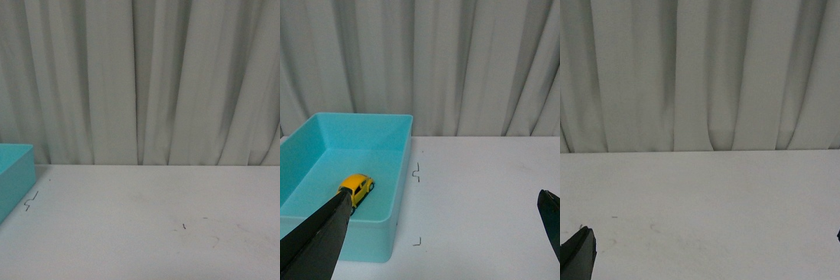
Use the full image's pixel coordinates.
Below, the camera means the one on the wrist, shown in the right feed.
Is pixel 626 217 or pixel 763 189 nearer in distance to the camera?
pixel 626 217

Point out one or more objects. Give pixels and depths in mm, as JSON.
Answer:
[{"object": "curtain", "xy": [680, 57], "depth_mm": 500}]

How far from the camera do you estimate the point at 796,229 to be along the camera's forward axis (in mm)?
458

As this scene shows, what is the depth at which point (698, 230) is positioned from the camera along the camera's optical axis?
0.445 m

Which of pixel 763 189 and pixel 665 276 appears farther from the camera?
pixel 763 189

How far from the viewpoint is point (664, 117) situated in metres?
0.566

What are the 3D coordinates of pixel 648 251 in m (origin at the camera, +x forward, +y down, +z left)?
(0.404, 0.153, 0.071)

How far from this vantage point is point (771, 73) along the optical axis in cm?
52.8

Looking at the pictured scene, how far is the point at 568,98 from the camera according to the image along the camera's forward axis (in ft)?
1.748

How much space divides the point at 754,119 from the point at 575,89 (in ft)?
1.065

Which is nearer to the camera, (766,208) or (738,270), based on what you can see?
(738,270)

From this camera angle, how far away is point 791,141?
609 millimetres

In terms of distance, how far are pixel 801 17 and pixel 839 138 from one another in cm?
24.9

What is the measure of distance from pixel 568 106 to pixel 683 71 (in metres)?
0.217

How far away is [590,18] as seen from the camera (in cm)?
46.3

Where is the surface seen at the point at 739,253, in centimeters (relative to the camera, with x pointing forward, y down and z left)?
(40.8, 15.4, -5.3)

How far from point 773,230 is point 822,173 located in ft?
0.768

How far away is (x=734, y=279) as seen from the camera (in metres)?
0.369
